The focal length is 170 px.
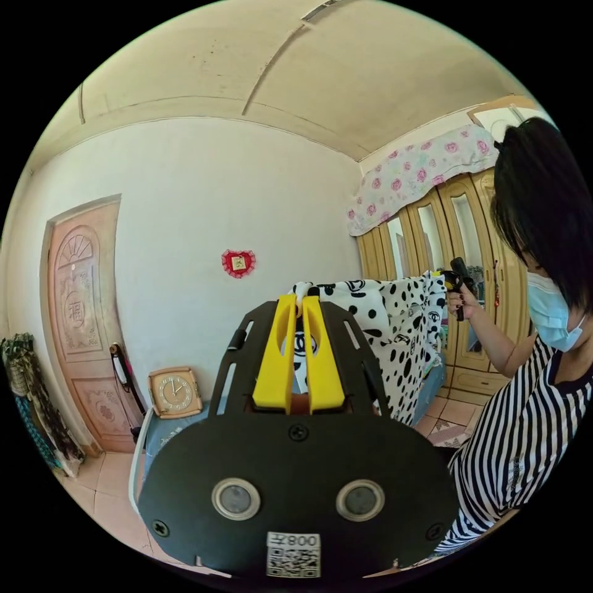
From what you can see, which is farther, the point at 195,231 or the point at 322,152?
the point at 322,152

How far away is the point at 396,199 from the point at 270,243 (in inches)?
53.03

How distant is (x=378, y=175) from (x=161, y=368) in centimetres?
279.8

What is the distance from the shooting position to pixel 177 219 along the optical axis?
112.5 cm

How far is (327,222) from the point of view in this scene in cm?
185.6

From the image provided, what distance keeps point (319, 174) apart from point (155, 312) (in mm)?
2285

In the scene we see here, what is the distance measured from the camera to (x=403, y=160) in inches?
47.28

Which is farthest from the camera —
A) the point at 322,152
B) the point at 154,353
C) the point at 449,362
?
the point at 322,152

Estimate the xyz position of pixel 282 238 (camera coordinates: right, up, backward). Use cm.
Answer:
(-14.8, 58.8, -158.0)

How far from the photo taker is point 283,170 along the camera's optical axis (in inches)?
62.62

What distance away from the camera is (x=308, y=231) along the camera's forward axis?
1729mm

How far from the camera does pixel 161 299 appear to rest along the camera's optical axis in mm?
1087

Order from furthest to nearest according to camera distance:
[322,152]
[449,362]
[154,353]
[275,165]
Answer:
[322,152], [275,165], [449,362], [154,353]

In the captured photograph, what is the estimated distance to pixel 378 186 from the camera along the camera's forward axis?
1551 millimetres

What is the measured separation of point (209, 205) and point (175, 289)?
758 millimetres

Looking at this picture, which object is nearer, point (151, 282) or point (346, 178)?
point (151, 282)

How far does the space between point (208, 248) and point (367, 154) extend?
279.2 cm

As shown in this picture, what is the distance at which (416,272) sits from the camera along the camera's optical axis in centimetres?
148.1

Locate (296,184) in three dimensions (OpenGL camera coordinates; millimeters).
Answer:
(-23, 1279, -1662)

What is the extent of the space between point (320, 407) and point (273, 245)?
5.225ft

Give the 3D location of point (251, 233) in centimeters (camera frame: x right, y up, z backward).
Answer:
(-41.5, 59.0, -143.2)

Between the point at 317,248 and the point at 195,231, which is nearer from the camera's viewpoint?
the point at 195,231

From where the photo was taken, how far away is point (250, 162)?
4.616ft
